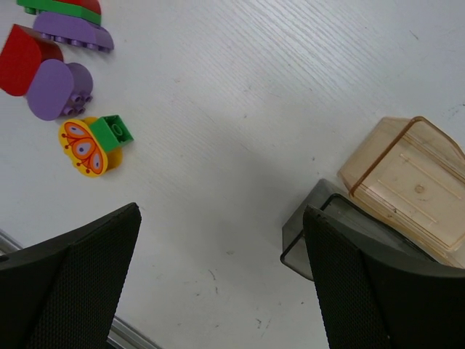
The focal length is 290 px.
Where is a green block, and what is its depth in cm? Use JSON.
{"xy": [110, 131], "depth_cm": 28.1}
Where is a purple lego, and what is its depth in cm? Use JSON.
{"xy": [60, 89], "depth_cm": 27.5}
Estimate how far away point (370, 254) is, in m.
0.085
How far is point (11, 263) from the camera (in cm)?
7.3
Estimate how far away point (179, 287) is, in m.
0.358
